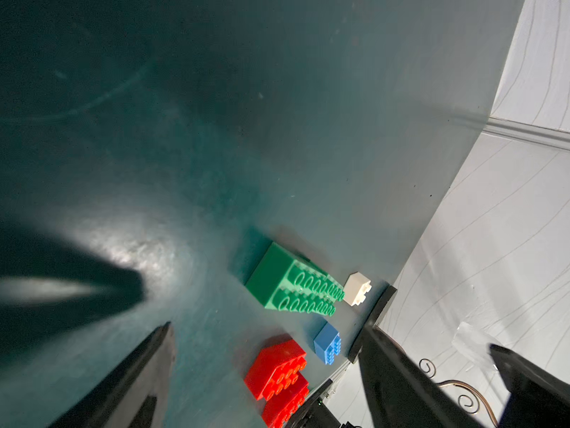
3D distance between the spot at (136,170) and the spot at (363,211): 0.212 m.
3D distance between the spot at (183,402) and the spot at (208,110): 0.167 m.
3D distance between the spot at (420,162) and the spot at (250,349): 0.293 m.
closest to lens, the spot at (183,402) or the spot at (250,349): The spot at (183,402).
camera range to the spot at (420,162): 0.323 m.
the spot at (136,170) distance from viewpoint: 0.070 m.
